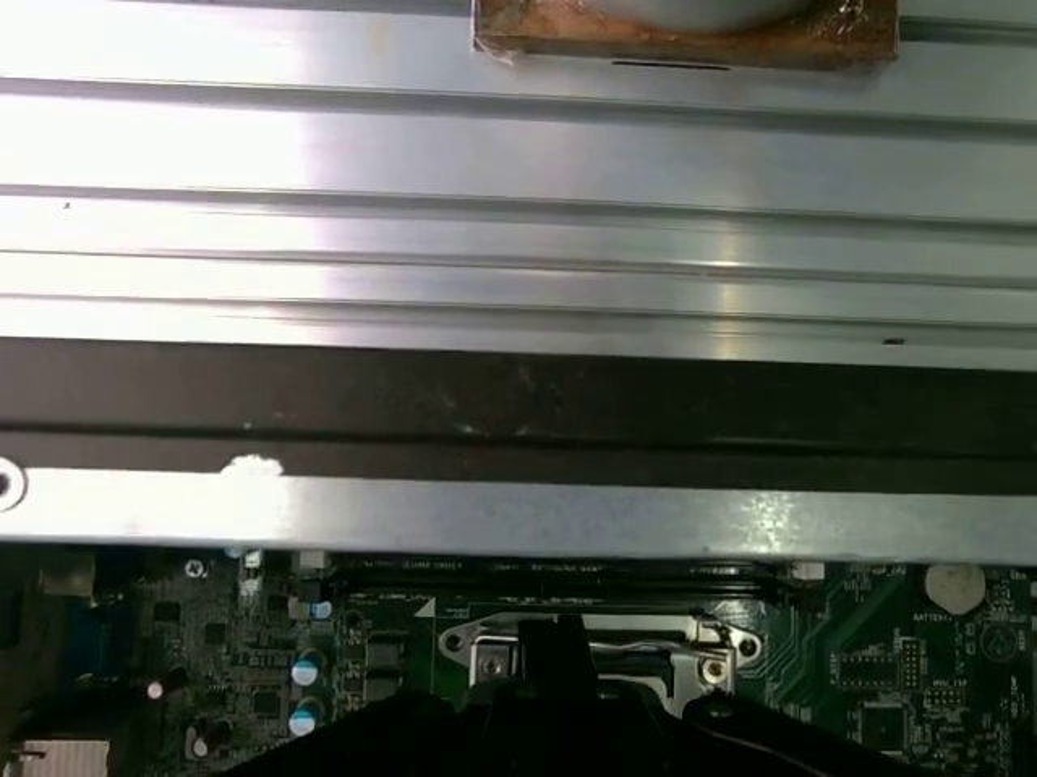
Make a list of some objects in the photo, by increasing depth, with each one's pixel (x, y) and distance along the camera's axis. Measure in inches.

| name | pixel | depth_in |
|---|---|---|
| green computer motherboard | [934, 667] | 8.2 |
| brown box | [832, 34] | 9.3 |

